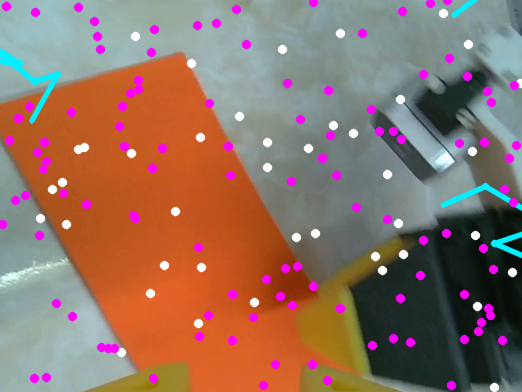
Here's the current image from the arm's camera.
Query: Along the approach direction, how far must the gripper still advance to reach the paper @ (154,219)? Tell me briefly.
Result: Looking down the gripper's axis, the fingertips are behind the paper @ (154,219) by 10.2 cm.
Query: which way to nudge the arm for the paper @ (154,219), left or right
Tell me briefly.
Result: Measured against the claw, the paper @ (154,219) lies left.
